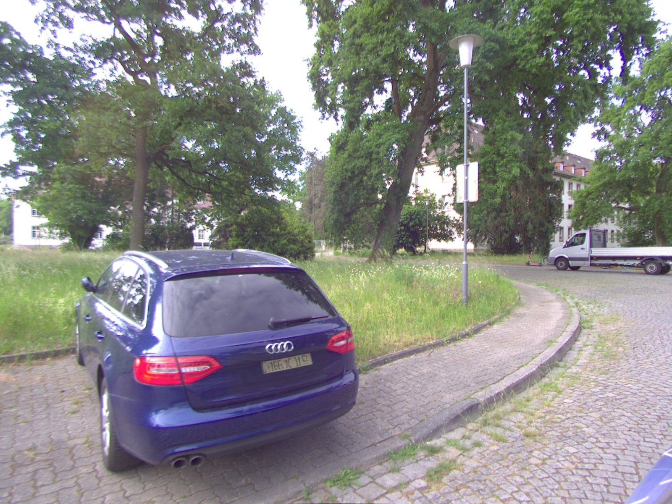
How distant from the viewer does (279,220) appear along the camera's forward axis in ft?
87.4

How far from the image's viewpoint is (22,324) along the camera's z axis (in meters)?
5.89

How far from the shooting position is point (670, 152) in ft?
122

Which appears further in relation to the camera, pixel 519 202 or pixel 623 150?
pixel 623 150

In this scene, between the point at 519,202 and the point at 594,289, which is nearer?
the point at 594,289

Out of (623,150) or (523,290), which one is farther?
(623,150)

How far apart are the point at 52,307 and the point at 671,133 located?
48364 mm

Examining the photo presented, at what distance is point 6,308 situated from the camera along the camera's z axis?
573 cm

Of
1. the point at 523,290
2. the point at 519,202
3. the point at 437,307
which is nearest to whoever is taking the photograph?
the point at 437,307

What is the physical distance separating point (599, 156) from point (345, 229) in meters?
33.0

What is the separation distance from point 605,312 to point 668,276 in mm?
12562

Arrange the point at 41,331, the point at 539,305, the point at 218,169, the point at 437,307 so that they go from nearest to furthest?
the point at 41,331
the point at 437,307
the point at 539,305
the point at 218,169

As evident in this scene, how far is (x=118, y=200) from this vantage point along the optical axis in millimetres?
40907

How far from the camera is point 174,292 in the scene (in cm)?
315

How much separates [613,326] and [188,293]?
7.88 meters

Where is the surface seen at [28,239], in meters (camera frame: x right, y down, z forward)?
(-56.44, -2.25, 77.32)

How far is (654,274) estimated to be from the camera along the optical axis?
1961 centimetres

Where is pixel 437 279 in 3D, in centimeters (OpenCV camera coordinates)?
(236, 61, 959)

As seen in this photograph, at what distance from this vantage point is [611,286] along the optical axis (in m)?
14.8

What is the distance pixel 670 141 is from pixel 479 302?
4452cm

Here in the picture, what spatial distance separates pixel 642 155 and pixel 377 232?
3262 centimetres

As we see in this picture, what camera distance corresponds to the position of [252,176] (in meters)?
24.2

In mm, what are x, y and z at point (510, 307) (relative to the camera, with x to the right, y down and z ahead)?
(3693, 1130, 8803)
